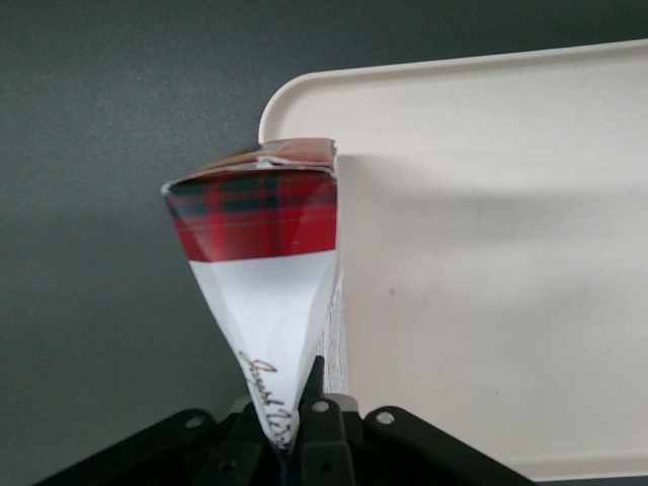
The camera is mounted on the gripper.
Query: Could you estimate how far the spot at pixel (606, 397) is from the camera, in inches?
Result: 10.0 inches
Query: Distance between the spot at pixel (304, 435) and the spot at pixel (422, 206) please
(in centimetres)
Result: 16.2 centimetres
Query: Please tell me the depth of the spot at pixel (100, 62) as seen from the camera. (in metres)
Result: 0.218 metres
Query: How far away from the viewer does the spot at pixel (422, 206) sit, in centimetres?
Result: 23.1 centimetres
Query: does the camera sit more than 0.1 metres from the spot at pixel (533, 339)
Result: yes
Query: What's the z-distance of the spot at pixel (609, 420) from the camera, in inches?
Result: 10.1 inches
